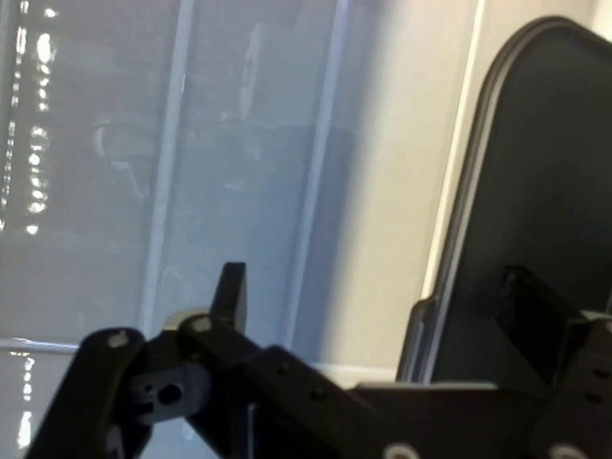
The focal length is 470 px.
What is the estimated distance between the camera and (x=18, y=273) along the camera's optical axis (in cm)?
29.7

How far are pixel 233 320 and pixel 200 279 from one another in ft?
0.69

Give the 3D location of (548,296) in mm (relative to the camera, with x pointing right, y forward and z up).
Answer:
(68, 136, -19)

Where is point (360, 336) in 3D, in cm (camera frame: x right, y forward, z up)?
(4.2, 36.6, -8.3)

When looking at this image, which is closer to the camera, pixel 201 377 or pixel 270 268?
pixel 201 377

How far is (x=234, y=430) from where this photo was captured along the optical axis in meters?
0.10

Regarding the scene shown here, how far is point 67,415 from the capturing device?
3.24 inches

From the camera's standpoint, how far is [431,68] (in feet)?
1.16

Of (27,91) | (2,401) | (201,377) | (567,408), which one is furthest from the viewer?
(2,401)

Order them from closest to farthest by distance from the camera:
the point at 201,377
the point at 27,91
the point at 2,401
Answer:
the point at 201,377, the point at 27,91, the point at 2,401

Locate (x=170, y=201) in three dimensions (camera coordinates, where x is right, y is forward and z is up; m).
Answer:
(-0.093, 0.315, 0.019)

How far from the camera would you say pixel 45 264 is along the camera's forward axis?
30.0 cm

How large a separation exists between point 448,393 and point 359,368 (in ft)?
0.94

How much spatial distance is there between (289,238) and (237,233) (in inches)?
1.49

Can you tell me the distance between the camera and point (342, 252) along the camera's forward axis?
0.35 metres

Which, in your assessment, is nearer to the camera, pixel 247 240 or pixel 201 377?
pixel 201 377

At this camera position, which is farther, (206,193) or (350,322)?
(350,322)

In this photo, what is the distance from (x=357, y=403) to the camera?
0.263 feet

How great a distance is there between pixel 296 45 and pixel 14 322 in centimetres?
26.7

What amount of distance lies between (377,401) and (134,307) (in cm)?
26.4

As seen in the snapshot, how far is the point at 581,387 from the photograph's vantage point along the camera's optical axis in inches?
3.53

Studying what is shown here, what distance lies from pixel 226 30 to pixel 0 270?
0.710 feet

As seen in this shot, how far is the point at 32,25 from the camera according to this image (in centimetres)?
28.0
